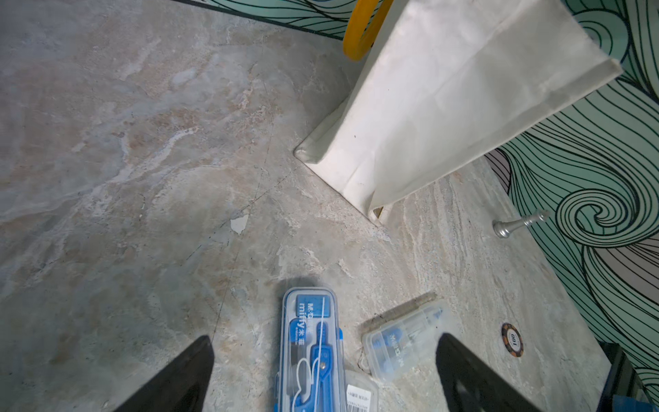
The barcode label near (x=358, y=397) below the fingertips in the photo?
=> yep
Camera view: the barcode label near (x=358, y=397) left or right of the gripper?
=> right
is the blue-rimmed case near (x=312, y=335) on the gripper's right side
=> nope
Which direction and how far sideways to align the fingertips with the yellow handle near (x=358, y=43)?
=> 3.6 cm to the right
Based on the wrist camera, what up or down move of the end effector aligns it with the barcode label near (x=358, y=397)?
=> 13.5 cm down
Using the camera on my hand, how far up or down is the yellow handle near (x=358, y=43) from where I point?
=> 12.6 cm up
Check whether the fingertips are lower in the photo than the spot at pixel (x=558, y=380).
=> nope
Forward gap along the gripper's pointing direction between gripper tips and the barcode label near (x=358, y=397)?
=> 4.7 cm
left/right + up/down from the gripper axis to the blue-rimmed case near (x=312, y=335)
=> 1.1 cm to the left, then 8.9 cm down
